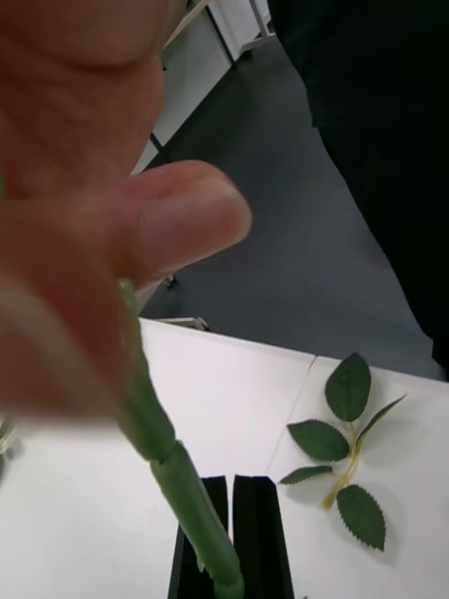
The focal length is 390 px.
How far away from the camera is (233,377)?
0.42 m

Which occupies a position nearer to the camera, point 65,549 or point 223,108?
point 65,549

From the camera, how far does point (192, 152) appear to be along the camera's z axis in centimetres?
256.3

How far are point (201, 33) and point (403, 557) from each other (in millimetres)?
3259

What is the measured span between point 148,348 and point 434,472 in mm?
352

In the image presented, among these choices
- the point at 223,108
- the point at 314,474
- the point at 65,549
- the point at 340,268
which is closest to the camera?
the point at 314,474

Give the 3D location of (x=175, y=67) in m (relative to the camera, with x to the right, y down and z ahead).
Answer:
(-0.346, -1.638, 2.705)

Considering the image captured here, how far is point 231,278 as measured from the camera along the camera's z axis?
1633 mm

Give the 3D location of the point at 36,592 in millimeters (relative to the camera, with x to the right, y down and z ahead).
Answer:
(-186, 290, 382)

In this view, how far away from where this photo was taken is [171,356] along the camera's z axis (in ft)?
1.60

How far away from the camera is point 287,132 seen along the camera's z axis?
2111mm

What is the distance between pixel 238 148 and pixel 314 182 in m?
0.71

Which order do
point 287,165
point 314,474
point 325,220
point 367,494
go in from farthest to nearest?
point 287,165
point 325,220
point 314,474
point 367,494

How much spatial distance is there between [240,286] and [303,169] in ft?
2.27

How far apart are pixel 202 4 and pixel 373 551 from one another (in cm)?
222.7

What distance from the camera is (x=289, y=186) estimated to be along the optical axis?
1812 millimetres

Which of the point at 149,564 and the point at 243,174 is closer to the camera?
the point at 149,564

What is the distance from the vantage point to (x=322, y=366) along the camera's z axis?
1.239 ft

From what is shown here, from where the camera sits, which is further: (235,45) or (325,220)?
(235,45)

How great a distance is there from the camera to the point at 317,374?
0.38 m

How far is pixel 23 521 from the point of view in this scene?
0.44 metres

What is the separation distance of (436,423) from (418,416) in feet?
0.04

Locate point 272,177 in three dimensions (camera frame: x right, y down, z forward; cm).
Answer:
(23.8, -60.8, 192.7)
